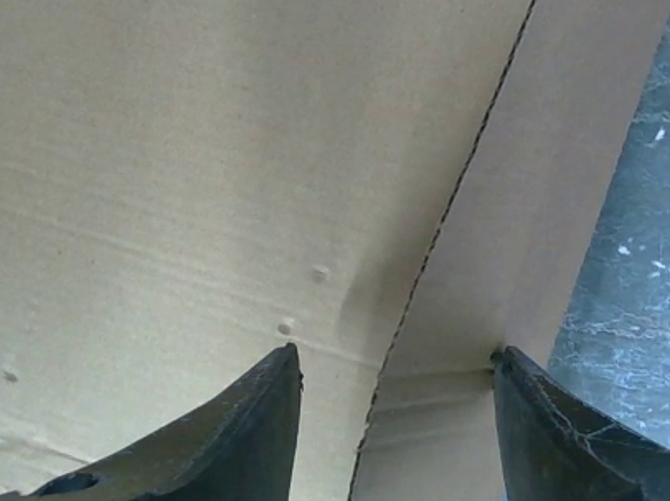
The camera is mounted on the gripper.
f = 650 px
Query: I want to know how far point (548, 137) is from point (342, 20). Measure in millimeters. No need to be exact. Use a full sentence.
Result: A string stretched from point (548, 137) to point (342, 20) would measure 54 mm.
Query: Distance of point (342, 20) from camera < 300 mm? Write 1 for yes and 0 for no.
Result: 1
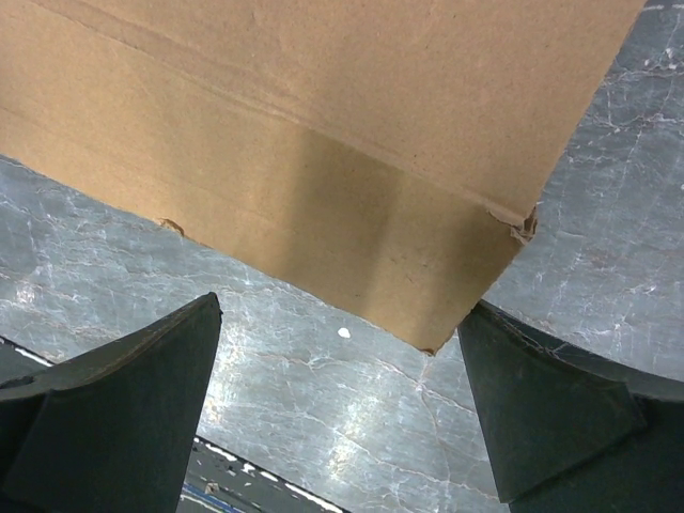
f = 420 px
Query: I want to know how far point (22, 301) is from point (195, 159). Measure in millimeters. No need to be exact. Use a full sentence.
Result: A string stretched from point (22, 301) to point (195, 159) would measure 278 mm.
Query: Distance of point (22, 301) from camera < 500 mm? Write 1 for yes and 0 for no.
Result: 1
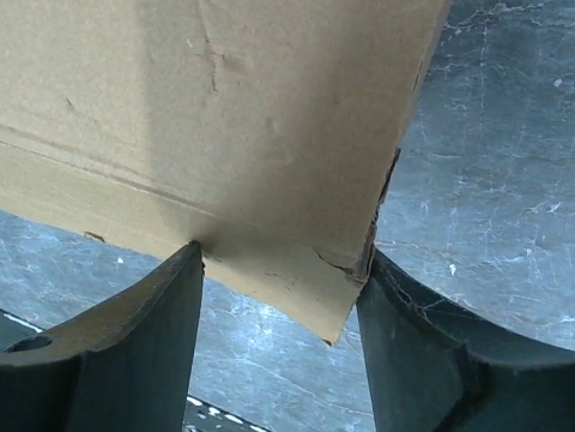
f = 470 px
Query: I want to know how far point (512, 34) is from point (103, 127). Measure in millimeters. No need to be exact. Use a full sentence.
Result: A string stretched from point (512, 34) to point (103, 127) would measure 134 mm.
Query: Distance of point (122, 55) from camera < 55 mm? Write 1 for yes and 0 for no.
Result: 0
